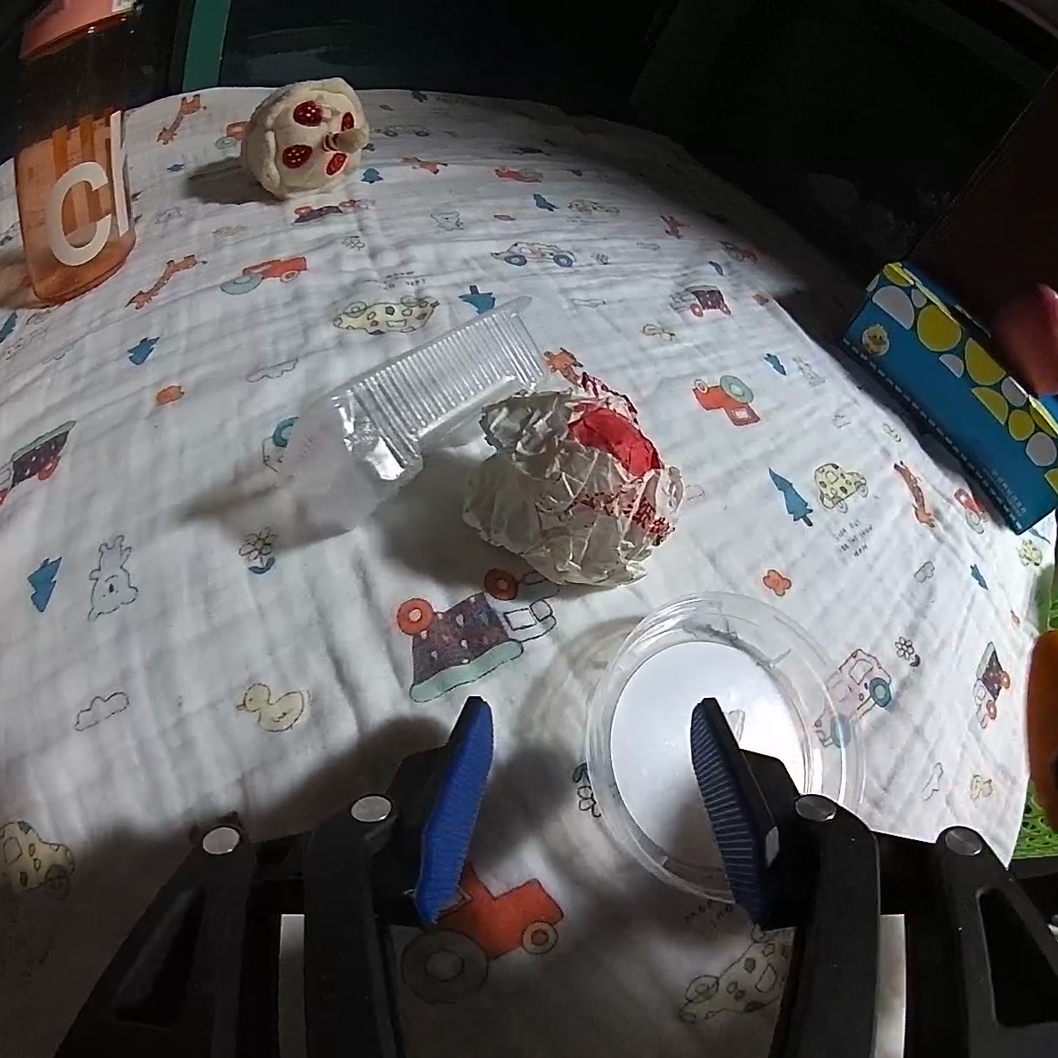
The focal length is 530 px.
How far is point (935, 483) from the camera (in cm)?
29.4
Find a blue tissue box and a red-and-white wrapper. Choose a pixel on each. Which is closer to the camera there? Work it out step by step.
Blue tissue box: pixel (1016, 439), depth: about 27.5 cm
Red-and-white wrapper: pixel (577, 489), depth: about 12.7 cm
Compare the depths: 12.7 < 27.5
Answer: red-and-white wrapper
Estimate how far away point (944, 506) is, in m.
0.280
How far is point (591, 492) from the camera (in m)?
0.128
